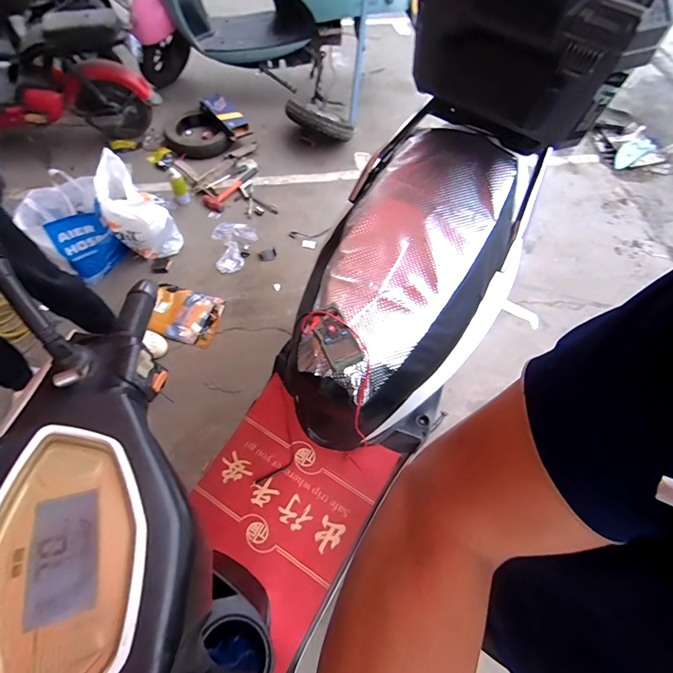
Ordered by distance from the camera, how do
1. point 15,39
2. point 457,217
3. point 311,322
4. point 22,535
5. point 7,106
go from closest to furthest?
point 22,535 < point 311,322 < point 457,217 < point 15,39 < point 7,106

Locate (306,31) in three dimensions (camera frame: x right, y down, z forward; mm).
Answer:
(-140, -1441, 1775)

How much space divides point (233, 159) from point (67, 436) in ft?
5.943

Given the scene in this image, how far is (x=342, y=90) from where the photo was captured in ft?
6.765

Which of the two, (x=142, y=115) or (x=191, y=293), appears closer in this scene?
(x=191, y=293)

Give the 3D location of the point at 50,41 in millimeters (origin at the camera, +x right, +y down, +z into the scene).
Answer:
(-1038, -1070, 1365)

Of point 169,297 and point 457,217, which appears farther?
point 169,297

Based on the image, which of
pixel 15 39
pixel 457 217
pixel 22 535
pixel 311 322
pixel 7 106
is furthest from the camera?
pixel 7 106

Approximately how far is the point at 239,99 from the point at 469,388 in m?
1.912

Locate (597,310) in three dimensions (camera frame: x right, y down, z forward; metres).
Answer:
(1.045, -0.102, 1.504)

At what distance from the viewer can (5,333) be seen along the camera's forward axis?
1.320 metres

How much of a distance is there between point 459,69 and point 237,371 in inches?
44.85

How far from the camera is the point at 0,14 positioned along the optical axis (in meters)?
1.282

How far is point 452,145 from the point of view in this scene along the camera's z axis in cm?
79.3

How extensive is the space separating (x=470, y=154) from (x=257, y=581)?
3.318 feet

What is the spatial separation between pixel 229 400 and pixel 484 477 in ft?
4.199

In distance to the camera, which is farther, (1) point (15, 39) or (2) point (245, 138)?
(2) point (245, 138)

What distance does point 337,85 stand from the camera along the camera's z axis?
2045 millimetres

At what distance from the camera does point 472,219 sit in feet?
2.369

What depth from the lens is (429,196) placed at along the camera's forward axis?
755 mm

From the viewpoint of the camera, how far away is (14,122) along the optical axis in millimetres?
1548

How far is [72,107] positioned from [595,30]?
196.8 cm

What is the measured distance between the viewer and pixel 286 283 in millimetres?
1632
